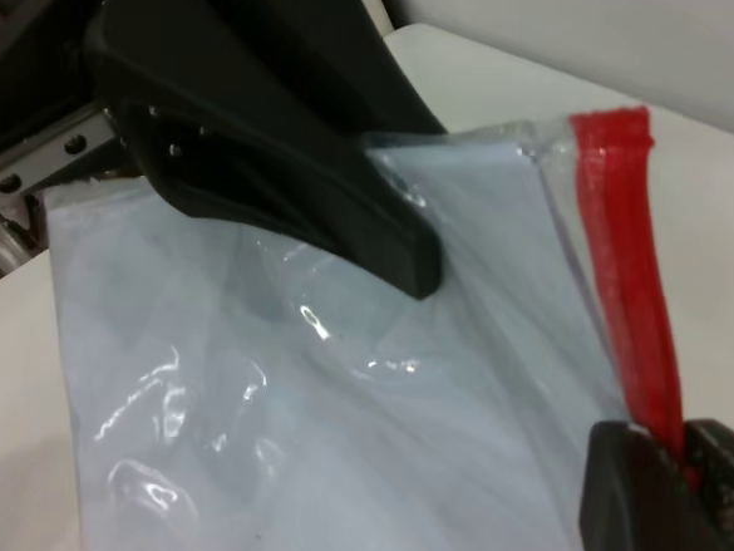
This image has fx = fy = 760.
<question>closer to camera: the spot at <675, 201> or the spot at <712, 64>? Reply in plain English.</question>
<answer>The spot at <675, 201> is the nearer one.</answer>
<question>Work out how far the spot at <126, 544> is from the camera's viewpoint. Measure in inches. Roughly is fine. Reply in plain English.</question>
<answer>The spot at <126, 544> sits about 14 inches away.</answer>
<question>What distance separates the spot at <675, 201> from the spot at <506, 113>? Measure in inches. Roughly is fine. Reply in plain English.</question>
<answer>6 inches or so.</answer>
<question>how far away is the spot at <506, 113> from the camera in this shot
Measure in inches. Roughly is fine. Reply in plain English.</question>
<answer>19 inches from the camera.</answer>
<question>How far does the spot at <590, 103> lie from the point of view of this shot? Measure in inches. Roughly is fine. Reply in plain English.</question>
<answer>Somewhere near 18 inches.</answer>
